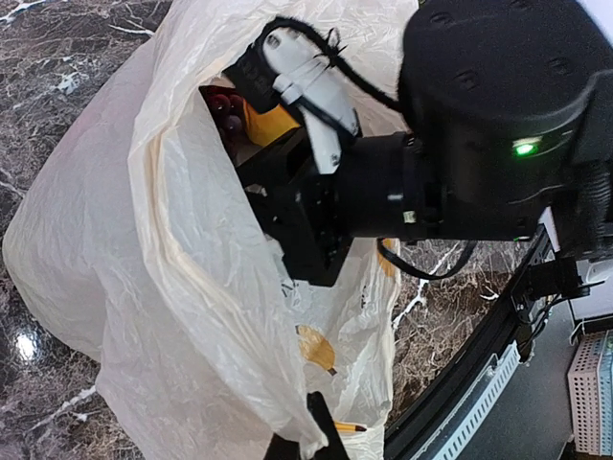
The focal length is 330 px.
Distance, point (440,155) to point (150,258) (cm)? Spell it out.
nine centimetres

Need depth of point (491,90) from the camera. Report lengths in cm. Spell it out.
seven centimetres

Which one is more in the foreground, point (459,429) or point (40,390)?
point (40,390)

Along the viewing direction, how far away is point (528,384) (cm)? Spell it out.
forty-four centimetres

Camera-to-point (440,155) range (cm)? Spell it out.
nine centimetres

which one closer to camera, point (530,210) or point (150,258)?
point (150,258)

